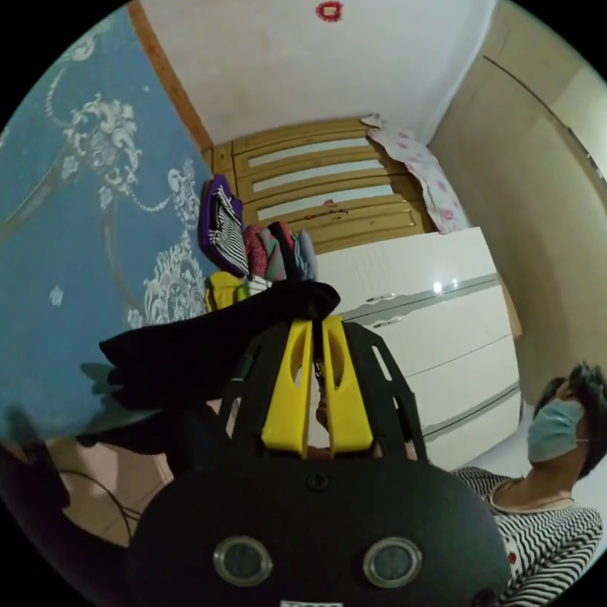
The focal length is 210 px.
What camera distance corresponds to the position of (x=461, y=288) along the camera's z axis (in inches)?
61.61

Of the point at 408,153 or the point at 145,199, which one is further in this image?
the point at 408,153

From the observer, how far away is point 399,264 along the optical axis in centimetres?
163.6

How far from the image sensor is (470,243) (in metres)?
1.626

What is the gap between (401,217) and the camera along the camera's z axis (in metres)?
1.796

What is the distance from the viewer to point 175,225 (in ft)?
1.955

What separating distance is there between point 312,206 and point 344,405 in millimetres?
2043

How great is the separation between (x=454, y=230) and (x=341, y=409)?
7.451 feet

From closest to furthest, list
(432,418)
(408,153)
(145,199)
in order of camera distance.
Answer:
(145,199) < (432,418) < (408,153)

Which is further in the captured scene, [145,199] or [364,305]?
[364,305]

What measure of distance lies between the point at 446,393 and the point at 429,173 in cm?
216.1

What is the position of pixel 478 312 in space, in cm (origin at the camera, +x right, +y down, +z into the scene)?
(161.3, 4.7, 152.5)

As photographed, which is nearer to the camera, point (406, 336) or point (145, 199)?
point (145, 199)

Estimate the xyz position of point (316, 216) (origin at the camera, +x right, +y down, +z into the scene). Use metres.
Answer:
(0.111, -0.800, 1.842)

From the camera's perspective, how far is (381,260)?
165.2 cm

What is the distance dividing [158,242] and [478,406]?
2.549 metres

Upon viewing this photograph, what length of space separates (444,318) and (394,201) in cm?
121.3

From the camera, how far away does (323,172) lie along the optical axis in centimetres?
193.6

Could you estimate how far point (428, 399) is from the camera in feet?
4.866

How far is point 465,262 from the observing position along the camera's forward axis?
1.601m

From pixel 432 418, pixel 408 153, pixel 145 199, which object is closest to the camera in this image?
pixel 145 199

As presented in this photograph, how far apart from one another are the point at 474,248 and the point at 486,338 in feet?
2.881

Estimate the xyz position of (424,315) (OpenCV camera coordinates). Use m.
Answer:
(0.999, 0.085, 1.562)
